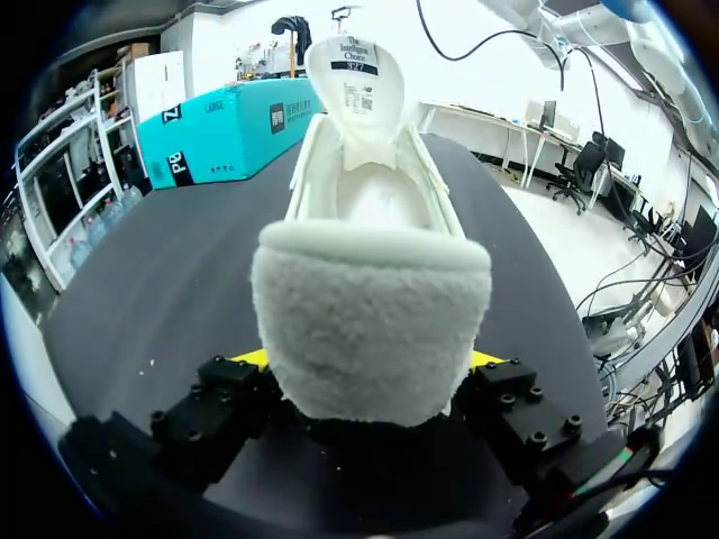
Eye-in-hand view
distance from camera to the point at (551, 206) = 2029 millimeters
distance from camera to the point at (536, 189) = 2324 millimeters
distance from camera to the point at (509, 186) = 2225 millimeters
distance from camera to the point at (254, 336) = 140 millimeters
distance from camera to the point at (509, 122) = 1867 millimeters
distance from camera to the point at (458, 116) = 2482 millimeters
